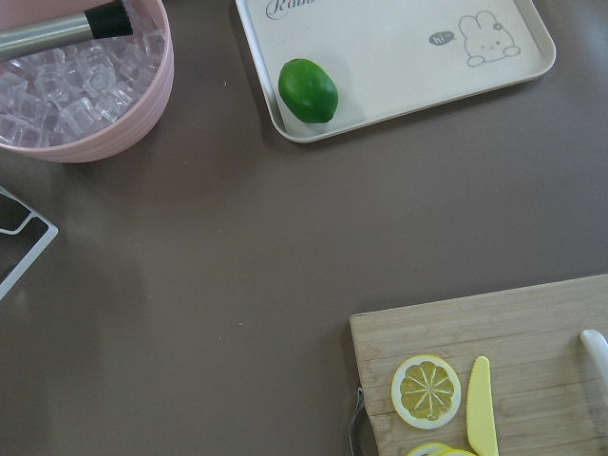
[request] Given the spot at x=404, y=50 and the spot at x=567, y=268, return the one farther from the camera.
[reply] The spot at x=404, y=50, it's more distant.
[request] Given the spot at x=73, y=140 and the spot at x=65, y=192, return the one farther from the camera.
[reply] The spot at x=65, y=192, it's more distant.
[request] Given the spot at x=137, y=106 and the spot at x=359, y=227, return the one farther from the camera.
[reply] The spot at x=359, y=227, it's more distant.
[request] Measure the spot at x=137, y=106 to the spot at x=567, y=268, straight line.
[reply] Looks like 15.9 inches.
